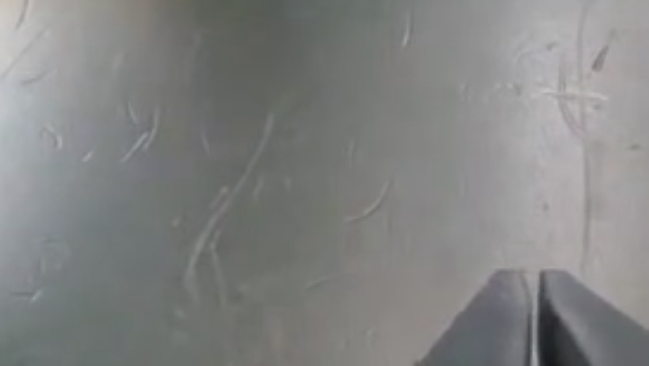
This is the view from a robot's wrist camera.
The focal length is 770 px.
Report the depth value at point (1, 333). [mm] It's about 222 mm away.
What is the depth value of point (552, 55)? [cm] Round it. 19 cm, roughly.
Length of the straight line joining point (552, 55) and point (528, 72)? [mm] Close to 8 mm.
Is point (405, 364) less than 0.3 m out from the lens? yes
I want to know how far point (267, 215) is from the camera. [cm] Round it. Approximately 20 cm.
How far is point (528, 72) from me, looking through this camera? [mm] The depth is 192 mm.
